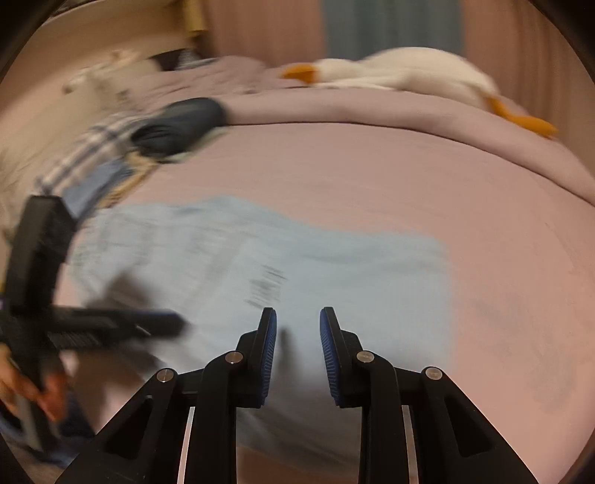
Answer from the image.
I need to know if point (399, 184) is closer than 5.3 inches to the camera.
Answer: No
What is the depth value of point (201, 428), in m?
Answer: 0.046 metres
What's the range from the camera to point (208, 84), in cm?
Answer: 73.7 centimetres
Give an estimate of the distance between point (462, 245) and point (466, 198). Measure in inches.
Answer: 4.0 inches
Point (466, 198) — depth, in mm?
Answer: 250 millimetres
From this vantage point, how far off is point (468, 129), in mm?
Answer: 320 millimetres
